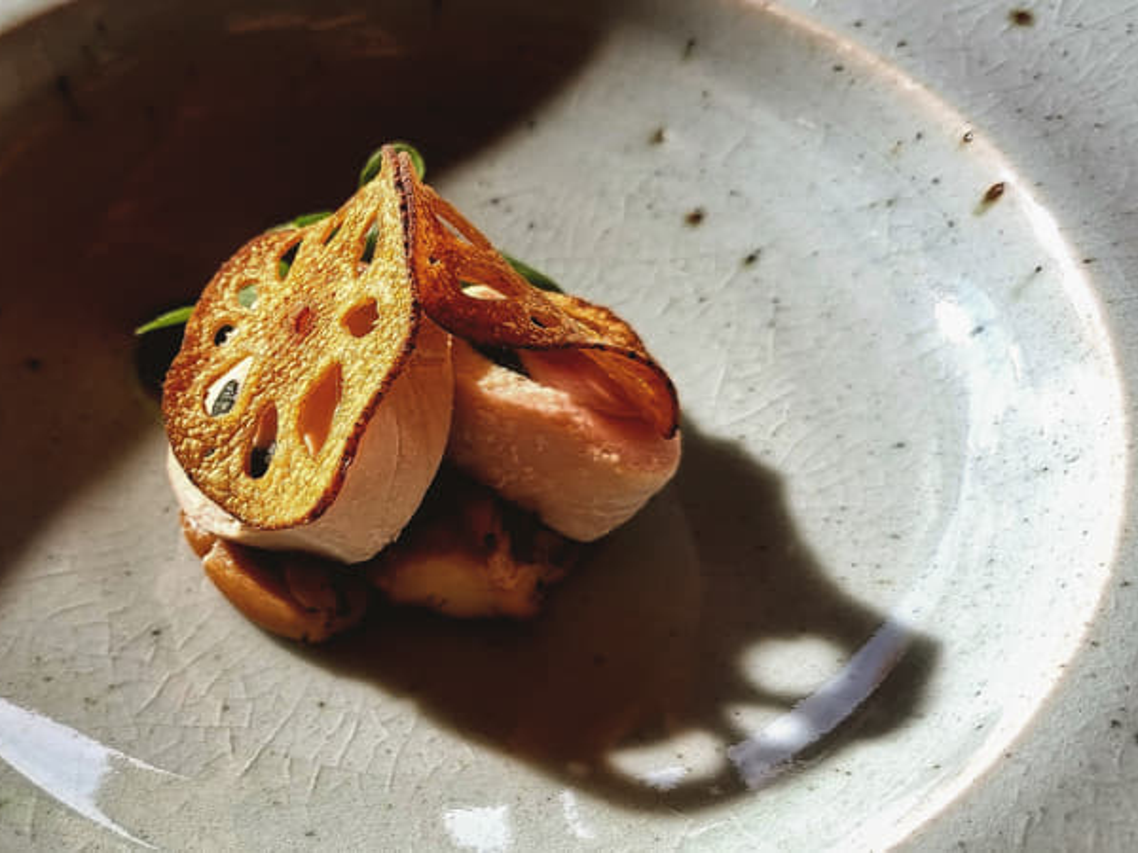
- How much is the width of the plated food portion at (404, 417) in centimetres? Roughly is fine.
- 6cm.
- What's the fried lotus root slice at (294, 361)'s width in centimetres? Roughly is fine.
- 4cm.
